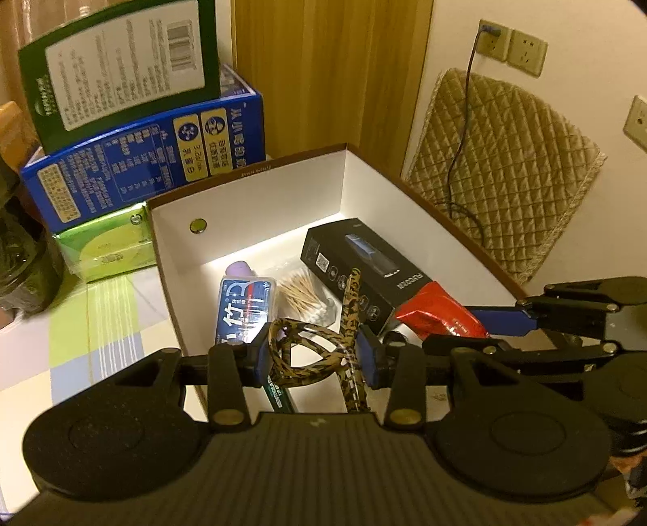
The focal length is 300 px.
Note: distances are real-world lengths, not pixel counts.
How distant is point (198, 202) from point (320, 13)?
431 mm

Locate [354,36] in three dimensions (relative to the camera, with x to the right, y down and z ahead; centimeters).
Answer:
(7.5, -45.2, 49.3)

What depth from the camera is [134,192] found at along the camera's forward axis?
0.930ft

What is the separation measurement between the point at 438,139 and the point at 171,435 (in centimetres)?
75.7

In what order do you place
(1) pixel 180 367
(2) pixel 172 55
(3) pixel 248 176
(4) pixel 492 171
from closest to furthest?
(1) pixel 180 367
(2) pixel 172 55
(3) pixel 248 176
(4) pixel 492 171

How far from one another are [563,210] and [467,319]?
1.640 ft

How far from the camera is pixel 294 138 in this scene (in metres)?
0.596

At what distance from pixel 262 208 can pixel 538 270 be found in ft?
2.221

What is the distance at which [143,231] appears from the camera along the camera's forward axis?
31.5 cm

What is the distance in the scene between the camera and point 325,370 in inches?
5.09

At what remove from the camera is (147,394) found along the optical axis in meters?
0.062

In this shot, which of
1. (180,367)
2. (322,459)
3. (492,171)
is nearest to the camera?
(322,459)

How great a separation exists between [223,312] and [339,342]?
163 millimetres

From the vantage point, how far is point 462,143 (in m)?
0.605

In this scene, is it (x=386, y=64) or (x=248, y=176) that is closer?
(x=248, y=176)

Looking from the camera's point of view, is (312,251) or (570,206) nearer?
(312,251)

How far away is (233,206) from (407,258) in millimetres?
208

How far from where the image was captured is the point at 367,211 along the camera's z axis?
37.6 centimetres

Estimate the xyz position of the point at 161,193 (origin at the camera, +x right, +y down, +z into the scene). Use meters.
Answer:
(-0.175, -0.072, 0.301)

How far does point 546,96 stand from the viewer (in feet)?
1.390

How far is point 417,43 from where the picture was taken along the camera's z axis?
1.926 feet

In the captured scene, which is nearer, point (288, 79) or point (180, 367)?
point (180, 367)

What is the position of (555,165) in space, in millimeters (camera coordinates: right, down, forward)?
(467, -180, 432)
